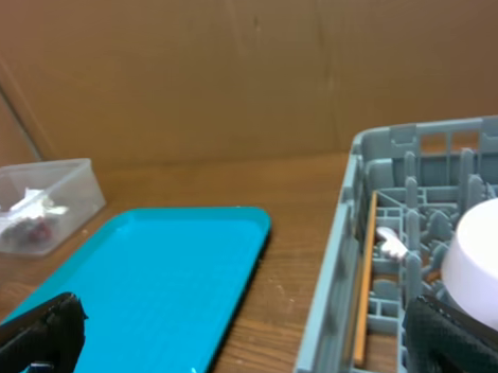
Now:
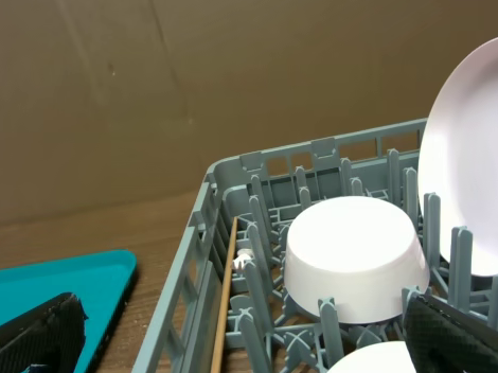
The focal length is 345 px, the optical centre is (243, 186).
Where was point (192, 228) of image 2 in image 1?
[344, 205]
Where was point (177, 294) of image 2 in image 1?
[335, 275]
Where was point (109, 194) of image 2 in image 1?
[240, 149]
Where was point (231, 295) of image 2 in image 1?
[373, 276]
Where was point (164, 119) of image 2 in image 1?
[304, 78]
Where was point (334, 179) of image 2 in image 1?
out of view
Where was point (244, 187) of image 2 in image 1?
[389, 160]
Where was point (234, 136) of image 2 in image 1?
[378, 100]
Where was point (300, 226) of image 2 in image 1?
[474, 224]
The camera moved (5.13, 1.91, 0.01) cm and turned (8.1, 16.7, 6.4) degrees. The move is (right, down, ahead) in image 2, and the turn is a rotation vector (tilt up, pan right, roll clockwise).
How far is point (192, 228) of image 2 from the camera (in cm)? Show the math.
Same point in image 1: (344, 205)
Lens distortion: small
With the camera's turn undone = (344, 205) rotated by (-8.1, -16.7, -6.4) degrees = (246, 247)
Shift in x = 246 − 192 = 54 px
Pixels from centre = 246 − 243 = 3 px
Depth = (focal length × move right − pixels from centre × move ahead) ÷ shift = (345 × 5.13 − 3 × 0.01) ÷ 54 = (1769.85 − 0.03) ÷ 54 = 1769.82 ÷ 54 = 32.8 cm
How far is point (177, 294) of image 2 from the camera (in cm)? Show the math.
Same point in image 1: (335, 275)
Lens distortion: small
With the camera's turn undone = (335, 275) rotated by (-8.1, -16.7, -6.4) degrees = (246, 319)
Shift in x = 246 − 177 = 69 px
Pixels from centre = 246 − 243 = 3 px
Depth = (focal length × move right − pixels from centre × move ahead) ÷ shift = (345 × 5.13 − 3 × 0.01) ÷ 69 = (1769.85 − 0.03) ÷ 69 = 1769.82 ÷ 69 = 25.6 cm
